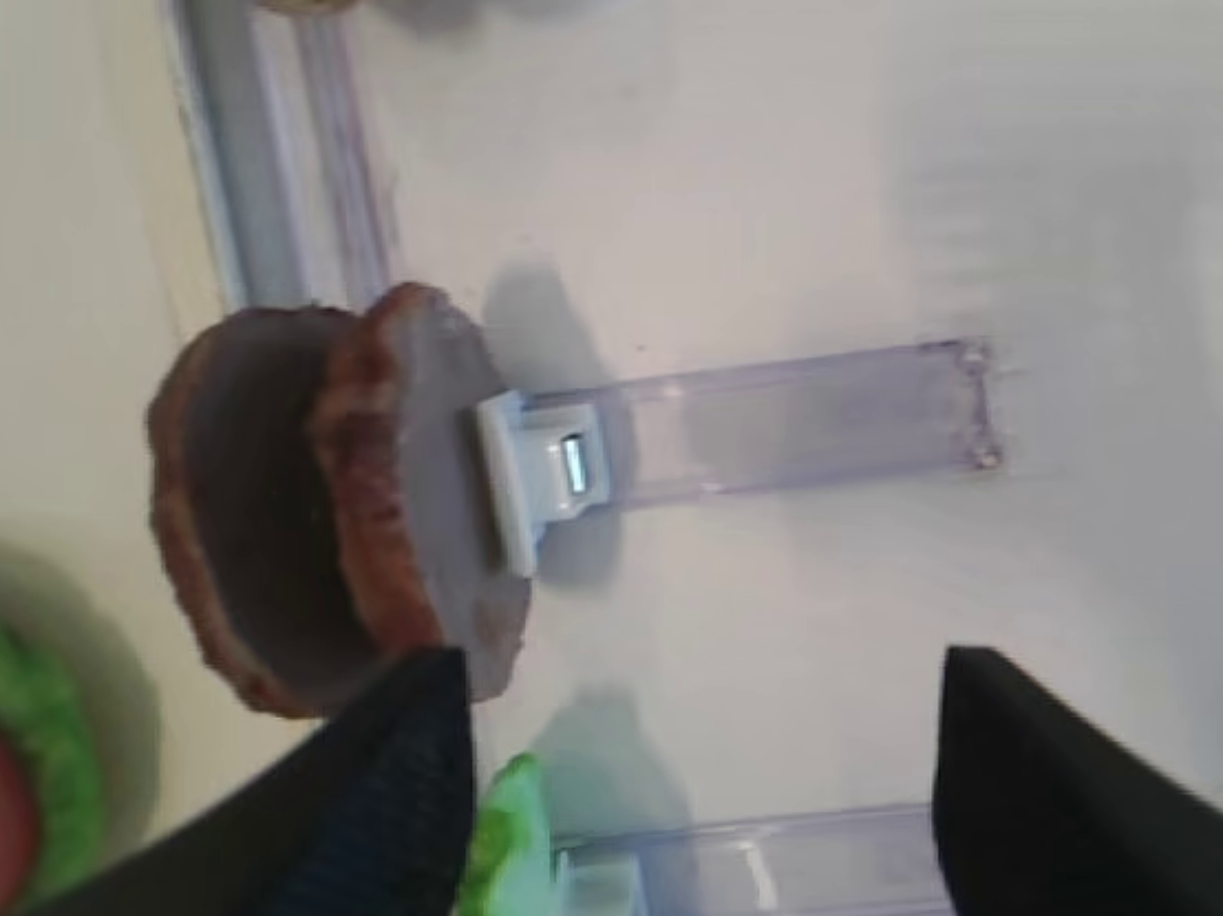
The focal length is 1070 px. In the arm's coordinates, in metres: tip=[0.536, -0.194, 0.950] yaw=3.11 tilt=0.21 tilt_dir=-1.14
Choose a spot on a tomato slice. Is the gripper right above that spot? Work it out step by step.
Tomato slice: at (16, 804)
Where the gripper would land: (758, 472)
Error right in the image ~ -0.187 m
Error up in the image ~ -0.085 m
Image right, in the arm's axes = (cos(yaw), sin(yaw)) = (cos(3.11), sin(3.11)) = (-1.000, 0.032)
Image up, in the arm's axes = (-sin(yaw), cos(yaw)) = (-0.032, -1.000)
Move = error right * image right + error up * image up = -0.187 * (-1.000, 0.032) + (-0.085) * (-0.032, -1.000) = (0.190, 0.079) m
Goal = tip + move = (0.536, -0.194) + (0.190, 0.079) = (0.726, -0.115) m
Length of the move = sqrt(0.190**2 + 0.079**2) = 0.206 m
Lined up (within 0.02 m)? 0.206 >= 0.02, so no
